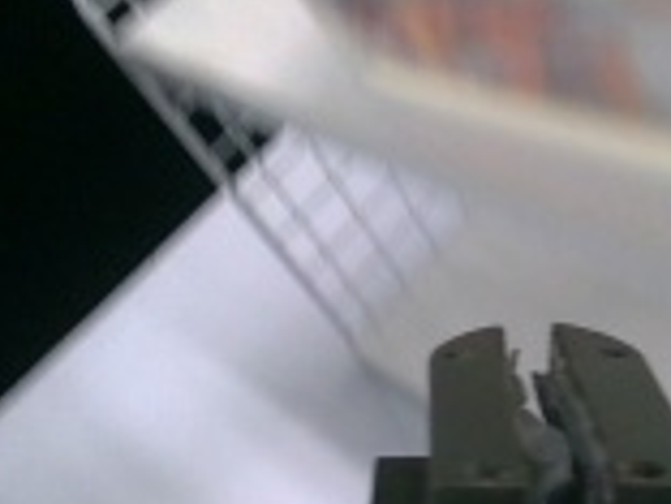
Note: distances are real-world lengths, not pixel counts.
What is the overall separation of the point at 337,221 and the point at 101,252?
76.8cm

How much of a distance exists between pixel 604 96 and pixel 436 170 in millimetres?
47

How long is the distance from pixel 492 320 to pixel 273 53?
191 millimetres

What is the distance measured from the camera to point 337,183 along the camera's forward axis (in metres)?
0.579

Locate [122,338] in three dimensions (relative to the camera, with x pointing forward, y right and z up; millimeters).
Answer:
(605, -132, -56)

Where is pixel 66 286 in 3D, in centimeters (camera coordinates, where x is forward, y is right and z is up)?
(126.2, -34.3, -4.8)

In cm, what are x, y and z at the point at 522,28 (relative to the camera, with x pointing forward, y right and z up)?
(19.0, 3.8, 4.4)

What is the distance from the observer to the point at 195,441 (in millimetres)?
508

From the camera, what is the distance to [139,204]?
1.282m

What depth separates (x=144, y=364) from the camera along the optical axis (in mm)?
576

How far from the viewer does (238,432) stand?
496 millimetres

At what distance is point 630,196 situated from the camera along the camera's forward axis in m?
0.181

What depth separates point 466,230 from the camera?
1.611 feet

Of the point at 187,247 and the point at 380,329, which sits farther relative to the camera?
the point at 187,247

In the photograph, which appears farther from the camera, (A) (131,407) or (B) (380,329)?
(A) (131,407)

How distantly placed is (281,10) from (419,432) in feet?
0.682

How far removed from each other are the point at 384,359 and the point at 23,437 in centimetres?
25.5

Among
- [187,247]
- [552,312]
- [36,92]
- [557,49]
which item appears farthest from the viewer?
[36,92]

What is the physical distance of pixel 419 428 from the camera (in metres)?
0.435

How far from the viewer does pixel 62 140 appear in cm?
119.7

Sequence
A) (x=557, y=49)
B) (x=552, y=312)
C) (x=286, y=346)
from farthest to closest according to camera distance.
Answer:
(x=286, y=346)
(x=552, y=312)
(x=557, y=49)

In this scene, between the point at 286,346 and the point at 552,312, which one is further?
the point at 286,346

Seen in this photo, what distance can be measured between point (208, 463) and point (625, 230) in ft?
1.172
